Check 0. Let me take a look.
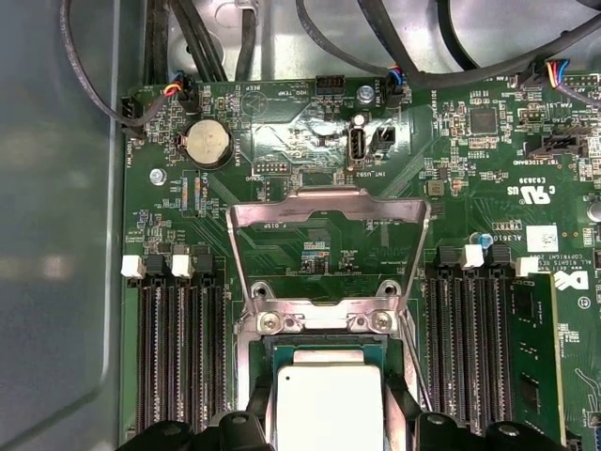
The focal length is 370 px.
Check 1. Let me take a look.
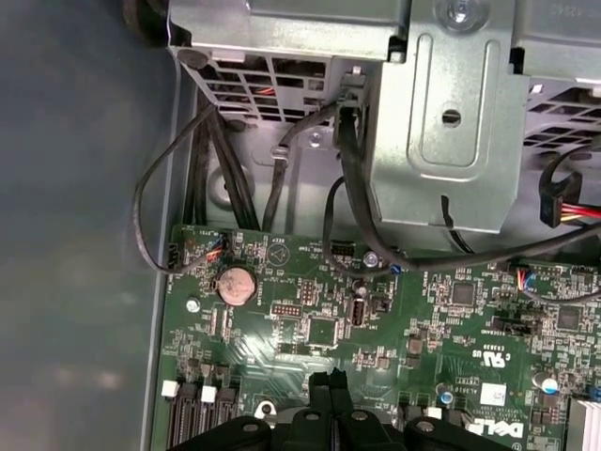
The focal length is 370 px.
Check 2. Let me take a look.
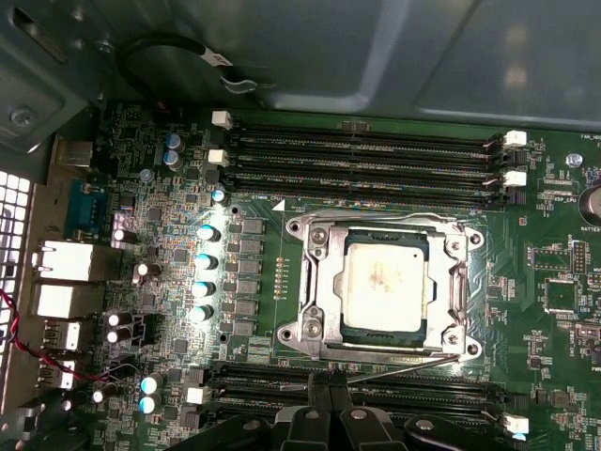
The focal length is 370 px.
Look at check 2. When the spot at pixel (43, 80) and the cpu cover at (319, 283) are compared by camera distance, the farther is the cpu cover at (319, 283).
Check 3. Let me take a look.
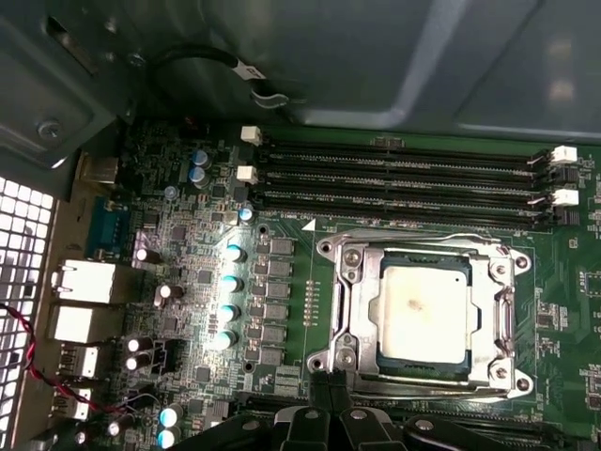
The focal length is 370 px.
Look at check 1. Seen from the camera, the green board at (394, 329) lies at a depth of 20 cm.
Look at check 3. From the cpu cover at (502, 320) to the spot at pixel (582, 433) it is 6 cm.
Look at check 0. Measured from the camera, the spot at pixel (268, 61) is 19 cm away.
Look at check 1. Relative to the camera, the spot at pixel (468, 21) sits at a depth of 12 cm.
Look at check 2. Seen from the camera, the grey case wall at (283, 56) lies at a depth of 16 cm.
